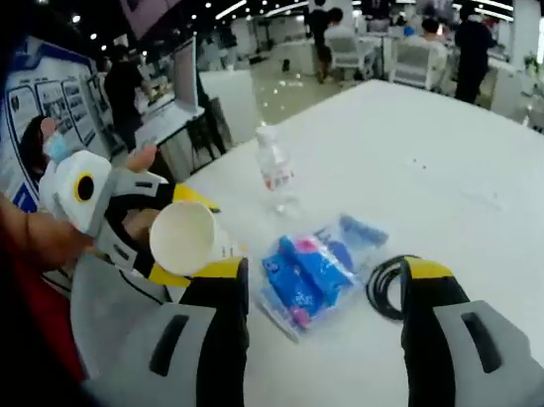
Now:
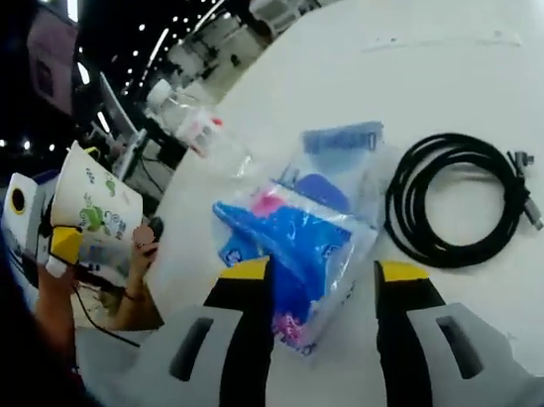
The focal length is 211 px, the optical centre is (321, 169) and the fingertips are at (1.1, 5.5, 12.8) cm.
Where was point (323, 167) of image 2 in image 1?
[347, 242]
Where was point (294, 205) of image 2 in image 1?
[324, 255]
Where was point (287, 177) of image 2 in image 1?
[322, 235]
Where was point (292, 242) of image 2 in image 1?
[323, 276]
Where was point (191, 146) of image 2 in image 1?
[268, 179]
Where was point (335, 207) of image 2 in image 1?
[347, 266]
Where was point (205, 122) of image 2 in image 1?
[287, 173]
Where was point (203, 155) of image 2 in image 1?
[271, 189]
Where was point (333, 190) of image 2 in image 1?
[348, 257]
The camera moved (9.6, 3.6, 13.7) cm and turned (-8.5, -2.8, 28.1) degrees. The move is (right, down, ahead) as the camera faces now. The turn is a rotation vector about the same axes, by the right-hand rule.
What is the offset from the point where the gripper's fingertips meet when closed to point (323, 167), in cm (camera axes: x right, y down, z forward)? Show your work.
In image 1: (347, 242)
Lens distortion: too large to triangulate
Estimated depth ≈ 20.3 cm
Right of the camera = (x - centre x) * depth / focal length = (323 - 321) * 20.3 / 211 = 0.2 cm
Down from the camera = (y - centre y) * depth / focal length = (167 - 169) * 20.3 / 211 = -0.2 cm
From the fingertips = (right, down, depth) - fingertips = (0.2, -0.2, 20.3) - (1.1, 5.5, 12.8) = (-0.9, -5.7, 7.5) cm
Between the fingers? no
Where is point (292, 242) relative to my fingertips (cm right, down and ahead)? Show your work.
In image 1: (323, 276)
Lens distortion: too large to triangulate
Estimated depth ≈ 14.1 cm
Right of the camera ≈ -2.0 cm
Down from the camera ≈ 5.1 cm
From the fingertips = (right, down, depth) - fingertips = (-2.0, 5.1, 14.1) - (1.1, 5.5, 12.8) = (-3.1, -0.4, 1.3) cm
Between the fingers? maybe
